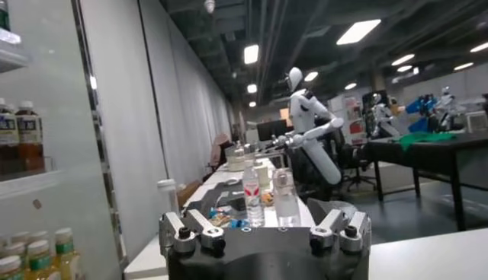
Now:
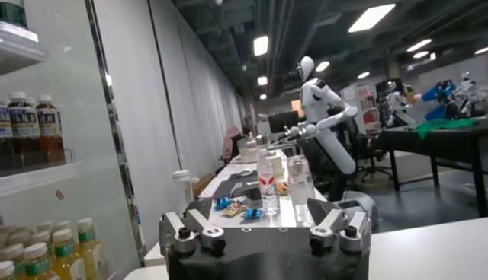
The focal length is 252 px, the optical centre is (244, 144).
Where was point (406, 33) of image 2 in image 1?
[391, 47]
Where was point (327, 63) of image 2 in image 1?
[315, 73]
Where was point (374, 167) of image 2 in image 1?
[359, 177]
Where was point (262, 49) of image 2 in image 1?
[252, 57]
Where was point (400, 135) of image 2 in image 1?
[384, 147]
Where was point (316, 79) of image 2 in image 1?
[304, 90]
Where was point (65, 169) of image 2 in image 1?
[44, 177]
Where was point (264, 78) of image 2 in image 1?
[254, 86]
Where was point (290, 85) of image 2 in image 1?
[280, 94]
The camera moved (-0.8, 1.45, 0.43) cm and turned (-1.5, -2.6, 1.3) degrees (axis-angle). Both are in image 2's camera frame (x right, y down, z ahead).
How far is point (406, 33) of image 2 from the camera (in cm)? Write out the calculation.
In image 1: (391, 47)
Lens distortion: small
With the camera's turn undone = (391, 47) rotated by (1.5, 2.6, -1.3) degrees = (406, 33)
Parallax in x = 406 - 406 = 0 px, too small to triangulate
Depth ≈ 705.3 cm
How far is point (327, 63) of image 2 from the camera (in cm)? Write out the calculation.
In image 1: (315, 73)
Lens distortion: small
With the camera's turn undone = (315, 73) rotated by (1.5, 2.6, -1.3) degrees = (326, 63)
Parallax in x = 326 - 327 = -1 px, too small to triangulate
Depth ≈ 767.6 cm
